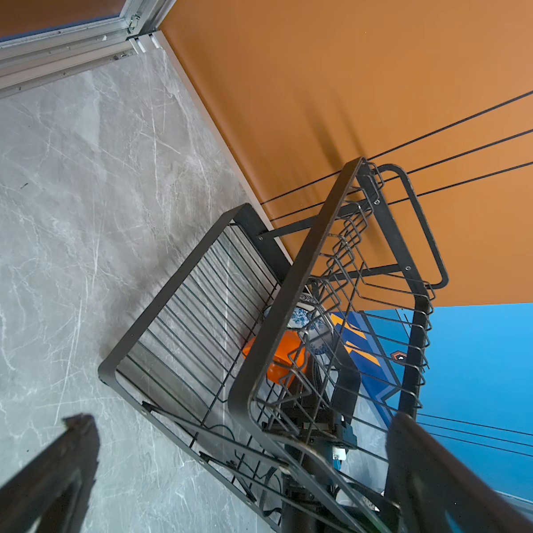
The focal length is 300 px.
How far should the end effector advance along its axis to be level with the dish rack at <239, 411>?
Roughly 0.053 m ahead of the tips.
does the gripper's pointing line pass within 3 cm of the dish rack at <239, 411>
No
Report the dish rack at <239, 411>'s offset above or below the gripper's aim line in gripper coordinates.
Move 0.058 m down.
